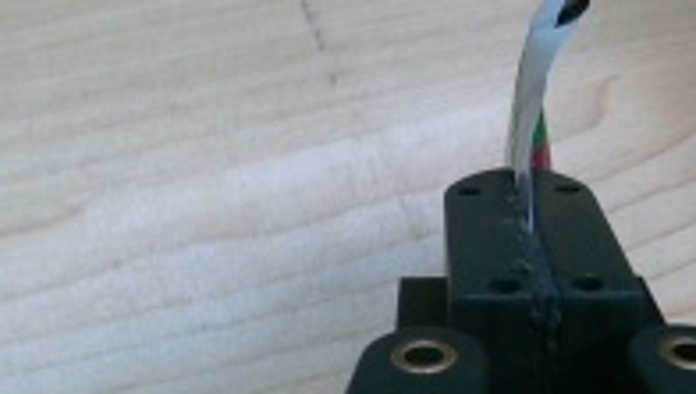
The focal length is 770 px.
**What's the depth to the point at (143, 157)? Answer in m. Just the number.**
0.183

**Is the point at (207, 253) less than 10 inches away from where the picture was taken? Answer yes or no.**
Yes

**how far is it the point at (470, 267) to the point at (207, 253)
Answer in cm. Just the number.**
9.2

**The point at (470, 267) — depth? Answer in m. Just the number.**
0.091

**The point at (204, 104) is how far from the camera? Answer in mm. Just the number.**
191

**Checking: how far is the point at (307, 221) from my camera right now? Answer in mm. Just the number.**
176

